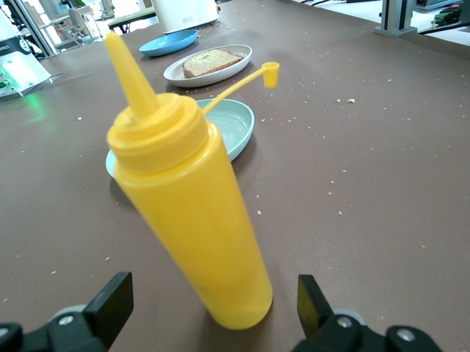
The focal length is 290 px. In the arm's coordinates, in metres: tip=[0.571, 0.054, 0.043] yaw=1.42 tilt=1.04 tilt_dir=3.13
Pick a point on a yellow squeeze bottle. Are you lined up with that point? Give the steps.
Yellow squeeze bottle: at (173, 170)
Spot straight below the gripper: (218, 280)
Offset right in the image: about 0.008 m (as if seen from straight overhead; perspective puts the point's pixel left of the landing spot)
Offset up in the image: about -0.009 m (as if seen from straight overhead; perspective puts the point's pixel above the landing spot)
Image right, in the arm's axes = (cos(yaw), sin(yaw)) = (cos(1.42), sin(1.42)) = (0.150, 0.989)
Image up, in the arm's axes = (-sin(yaw), cos(yaw)) = (-0.989, 0.150)
Move = offset right * image right + offset up * image up = 0.008 * (0.150, 0.989) + (-0.009) * (-0.989, 0.150) = (0.010, 0.007) m
Target = tip + move = (0.571, 0.054) + (0.010, 0.007) = (0.581, 0.061) m
Length of the move = sqrt(0.010^2 + 0.007^2) = 0.012 m
Lined up (within 0.02 m)? 0.012 < 0.02, so yes
